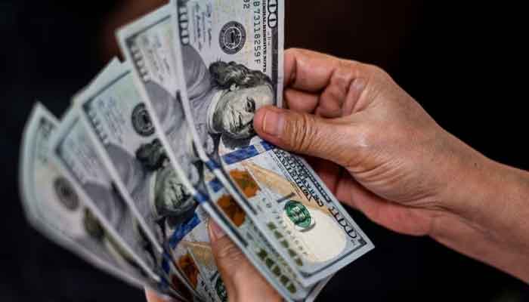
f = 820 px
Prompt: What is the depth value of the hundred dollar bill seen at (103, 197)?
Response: Roughly 0.392 m.

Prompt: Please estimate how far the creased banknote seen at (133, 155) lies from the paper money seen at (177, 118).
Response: They're about 0.037 m apart.

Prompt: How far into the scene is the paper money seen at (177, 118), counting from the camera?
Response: Roughly 0.441 m from the viewpoint.

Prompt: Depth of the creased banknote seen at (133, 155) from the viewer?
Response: I'd say 0.417 m.

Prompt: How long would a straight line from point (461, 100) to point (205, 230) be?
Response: About 0.272 m.

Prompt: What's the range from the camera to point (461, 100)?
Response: It's about 0.632 m away.

